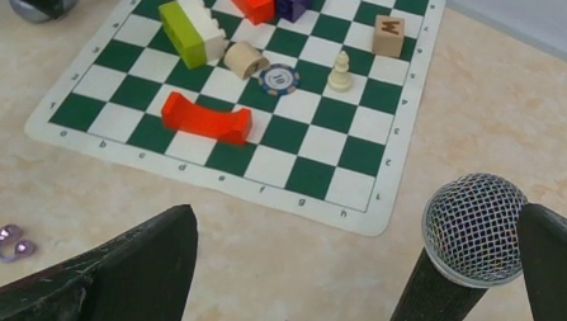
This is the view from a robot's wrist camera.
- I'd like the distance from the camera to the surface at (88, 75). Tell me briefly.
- I'd say 22.0 inches.
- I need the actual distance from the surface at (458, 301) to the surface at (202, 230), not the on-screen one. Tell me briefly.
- 9.9 inches
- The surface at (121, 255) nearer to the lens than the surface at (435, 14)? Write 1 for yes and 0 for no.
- 1
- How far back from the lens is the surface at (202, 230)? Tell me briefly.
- Looks like 18.5 inches.
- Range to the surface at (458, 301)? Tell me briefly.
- Somewhere near 10.6 inches.
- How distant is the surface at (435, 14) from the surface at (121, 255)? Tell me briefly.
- ~22.2 inches
